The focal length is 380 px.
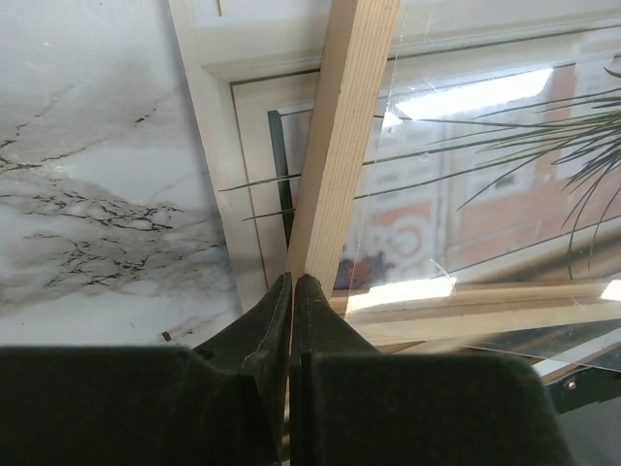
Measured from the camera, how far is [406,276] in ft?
0.649

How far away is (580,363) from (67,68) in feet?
1.280

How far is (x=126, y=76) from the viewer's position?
122 millimetres

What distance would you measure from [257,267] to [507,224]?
0.139 metres

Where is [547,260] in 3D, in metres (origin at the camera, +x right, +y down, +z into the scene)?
(0.146, 0.014, 0.235)

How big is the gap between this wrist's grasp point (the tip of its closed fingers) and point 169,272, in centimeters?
5.4

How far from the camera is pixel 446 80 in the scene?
157 millimetres

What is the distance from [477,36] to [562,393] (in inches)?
12.89

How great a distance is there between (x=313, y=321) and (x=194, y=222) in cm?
7.9

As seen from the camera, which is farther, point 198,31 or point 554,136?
point 554,136

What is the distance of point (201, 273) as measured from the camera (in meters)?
0.163

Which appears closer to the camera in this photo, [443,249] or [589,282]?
[443,249]

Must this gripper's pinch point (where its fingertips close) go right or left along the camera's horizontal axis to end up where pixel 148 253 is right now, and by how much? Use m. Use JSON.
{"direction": "left", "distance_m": 0.059}

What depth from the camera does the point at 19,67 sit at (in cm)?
11.2

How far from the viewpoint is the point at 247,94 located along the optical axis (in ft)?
0.445

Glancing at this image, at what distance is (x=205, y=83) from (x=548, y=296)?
0.784 ft

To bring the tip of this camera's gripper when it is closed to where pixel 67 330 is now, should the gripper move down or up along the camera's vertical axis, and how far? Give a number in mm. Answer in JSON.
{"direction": "down", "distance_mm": 19}

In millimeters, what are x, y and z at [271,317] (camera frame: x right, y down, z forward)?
(-11, 21, 98)

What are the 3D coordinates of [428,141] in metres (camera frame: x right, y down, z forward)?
(0.051, -0.043, 0.167)

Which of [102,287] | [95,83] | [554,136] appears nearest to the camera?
[95,83]

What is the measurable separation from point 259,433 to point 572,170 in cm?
22.3

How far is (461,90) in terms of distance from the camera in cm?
16.2

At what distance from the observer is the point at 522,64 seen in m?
0.167

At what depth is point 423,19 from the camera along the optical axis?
143 millimetres

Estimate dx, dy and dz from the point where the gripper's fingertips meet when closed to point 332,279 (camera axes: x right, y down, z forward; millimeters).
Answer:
(14, -2, 7)

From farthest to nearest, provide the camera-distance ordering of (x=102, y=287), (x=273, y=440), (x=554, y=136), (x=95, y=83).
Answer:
(x=554, y=136)
(x=102, y=287)
(x=95, y=83)
(x=273, y=440)
